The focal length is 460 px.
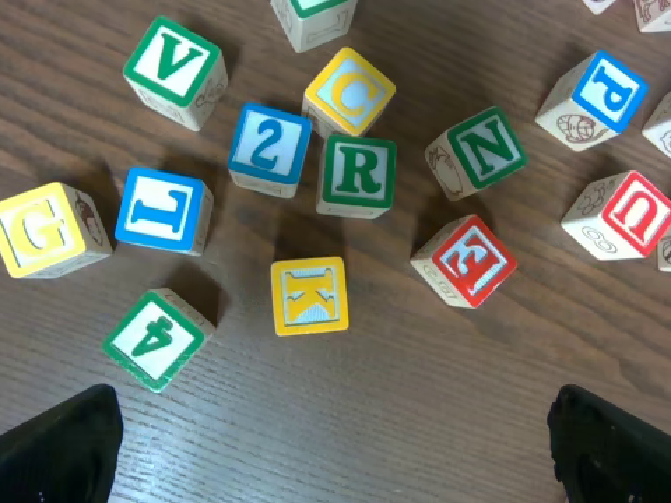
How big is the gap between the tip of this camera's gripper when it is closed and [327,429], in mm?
127

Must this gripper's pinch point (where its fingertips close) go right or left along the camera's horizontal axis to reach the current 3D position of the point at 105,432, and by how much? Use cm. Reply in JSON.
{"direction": "left", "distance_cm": 4.5}

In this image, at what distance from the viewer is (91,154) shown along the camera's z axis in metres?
0.207

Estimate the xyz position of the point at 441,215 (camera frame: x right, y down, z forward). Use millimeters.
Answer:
(52, -18, 226)

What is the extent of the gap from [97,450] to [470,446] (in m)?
0.182

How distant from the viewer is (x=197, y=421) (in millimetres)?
205

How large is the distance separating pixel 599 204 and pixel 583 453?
0.163 meters

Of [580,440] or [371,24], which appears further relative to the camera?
[371,24]

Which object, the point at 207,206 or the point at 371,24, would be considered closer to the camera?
the point at 207,206

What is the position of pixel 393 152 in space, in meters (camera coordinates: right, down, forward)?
(0.025, -0.042, 0.193)

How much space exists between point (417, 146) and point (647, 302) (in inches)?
5.77

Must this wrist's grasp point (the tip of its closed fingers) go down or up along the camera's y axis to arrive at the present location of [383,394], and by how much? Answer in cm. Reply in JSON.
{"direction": "down", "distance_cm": 3.4}

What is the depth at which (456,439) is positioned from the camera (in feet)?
0.720

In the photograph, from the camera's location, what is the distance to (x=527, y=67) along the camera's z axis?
0.778 ft

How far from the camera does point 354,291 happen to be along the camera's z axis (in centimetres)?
21.8

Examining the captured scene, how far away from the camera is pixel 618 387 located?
232 millimetres

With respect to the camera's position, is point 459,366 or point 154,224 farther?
point 459,366

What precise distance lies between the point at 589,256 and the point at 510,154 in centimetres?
7.8

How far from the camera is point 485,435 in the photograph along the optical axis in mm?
221

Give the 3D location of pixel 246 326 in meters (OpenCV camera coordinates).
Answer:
(-0.041, 0.035, 0.210)

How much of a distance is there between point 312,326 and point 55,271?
4.28 inches

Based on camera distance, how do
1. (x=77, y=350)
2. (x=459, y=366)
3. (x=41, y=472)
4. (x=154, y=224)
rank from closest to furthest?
1. (x=41, y=472)
2. (x=154, y=224)
3. (x=77, y=350)
4. (x=459, y=366)

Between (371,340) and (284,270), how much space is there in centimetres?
6.1

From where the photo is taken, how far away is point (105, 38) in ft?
0.692

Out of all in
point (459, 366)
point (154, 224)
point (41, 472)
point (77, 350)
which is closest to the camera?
point (41, 472)

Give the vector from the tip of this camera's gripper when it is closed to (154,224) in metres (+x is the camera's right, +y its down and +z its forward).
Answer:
(-0.070, -0.045, 0.083)

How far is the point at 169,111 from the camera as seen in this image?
0.196 metres
